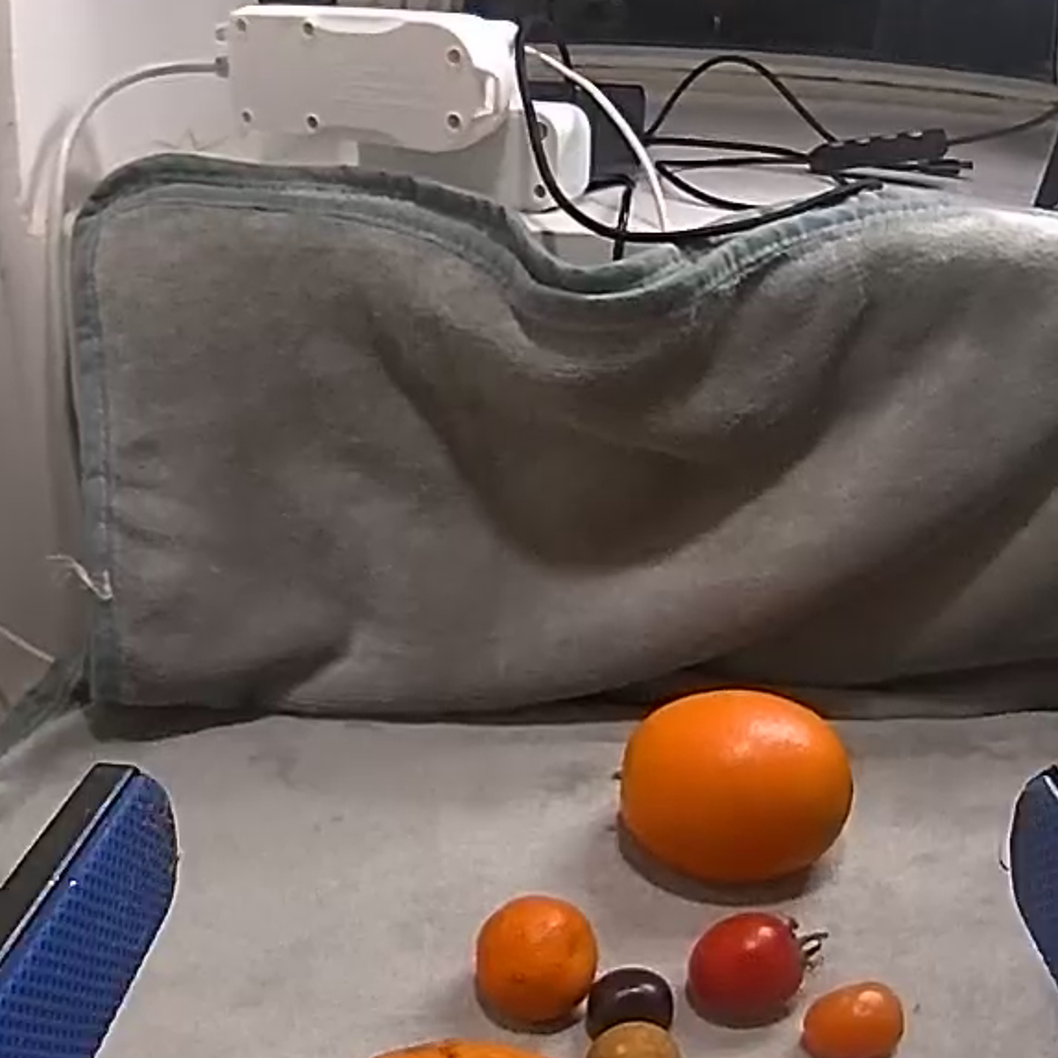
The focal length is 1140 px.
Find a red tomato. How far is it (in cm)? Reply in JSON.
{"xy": [746, 968], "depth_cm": 30.4}
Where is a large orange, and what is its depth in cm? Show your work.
Location: (737, 783)
Edge pixels: (618, 780), (852, 803)
Size in the image = √((852 - 618)² + (803 - 780)²) = 235 px
Physical size ≈ 7.6 cm
Depth = focal length × physical size / size in the image = 1140 × 7.6 / 235 = 36.9 cm
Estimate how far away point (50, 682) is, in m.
0.424
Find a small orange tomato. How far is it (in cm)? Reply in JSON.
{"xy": [852, 1023], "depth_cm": 28.9}
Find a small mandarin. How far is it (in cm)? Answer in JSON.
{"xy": [538, 959], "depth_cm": 30.2}
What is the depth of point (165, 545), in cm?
40.3
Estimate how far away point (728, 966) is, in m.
0.306
